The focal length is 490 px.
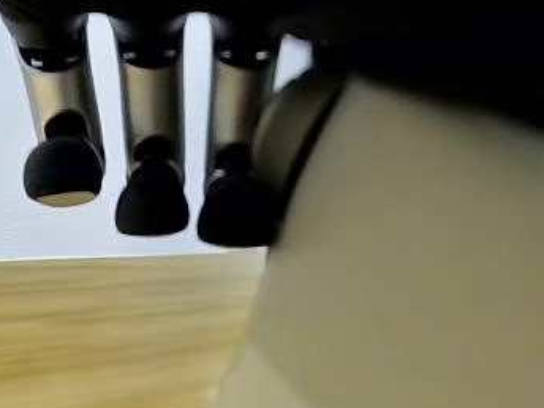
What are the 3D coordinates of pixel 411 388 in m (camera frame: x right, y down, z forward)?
(0.023, 0.031, 0.082)

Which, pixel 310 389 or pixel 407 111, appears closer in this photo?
pixel 407 111

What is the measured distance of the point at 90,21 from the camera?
0.783ft

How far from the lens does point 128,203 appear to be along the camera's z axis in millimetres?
117

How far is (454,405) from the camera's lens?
3.03 inches

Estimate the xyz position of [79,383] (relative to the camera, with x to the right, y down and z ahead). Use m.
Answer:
(-0.052, 0.048, 0.124)

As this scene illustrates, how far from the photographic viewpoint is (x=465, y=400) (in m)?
0.08

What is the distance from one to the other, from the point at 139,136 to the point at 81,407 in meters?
0.07

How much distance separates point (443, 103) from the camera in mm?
68

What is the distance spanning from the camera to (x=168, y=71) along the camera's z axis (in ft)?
0.34

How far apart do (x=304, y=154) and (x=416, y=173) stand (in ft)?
0.08

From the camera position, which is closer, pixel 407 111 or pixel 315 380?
pixel 407 111

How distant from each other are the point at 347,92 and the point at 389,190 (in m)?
0.02

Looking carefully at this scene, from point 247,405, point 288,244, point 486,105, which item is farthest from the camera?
point 247,405

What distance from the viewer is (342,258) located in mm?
88

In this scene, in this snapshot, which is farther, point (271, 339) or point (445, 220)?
point (271, 339)

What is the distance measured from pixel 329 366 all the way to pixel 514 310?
0.125 ft

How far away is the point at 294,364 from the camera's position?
105 mm

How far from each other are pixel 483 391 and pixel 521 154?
0.04 meters

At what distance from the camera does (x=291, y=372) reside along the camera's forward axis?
4.16 inches

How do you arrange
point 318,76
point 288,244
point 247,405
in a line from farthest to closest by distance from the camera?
1. point 247,405
2. point 288,244
3. point 318,76

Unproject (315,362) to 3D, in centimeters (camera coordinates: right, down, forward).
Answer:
(0.9, 3.2, 9.8)

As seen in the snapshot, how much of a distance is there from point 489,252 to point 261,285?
63 millimetres
